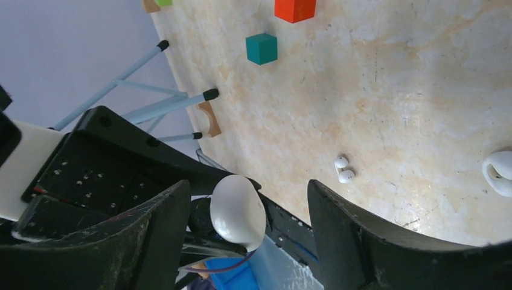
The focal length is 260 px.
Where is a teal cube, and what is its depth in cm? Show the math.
Position in the image: (260, 42)
Endpoints: (260, 34), (263, 63)
Span in the image = sqrt((263 - 260)^2 + (63 - 34)^2) = 29 px
Real span: about 3.1 cm
Distance = focal length * real span / span in the image = 260 * 3.1 / 29 = 27.8 cm
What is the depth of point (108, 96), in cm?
67.1
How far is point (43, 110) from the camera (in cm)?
62.1
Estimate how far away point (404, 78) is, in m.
0.184
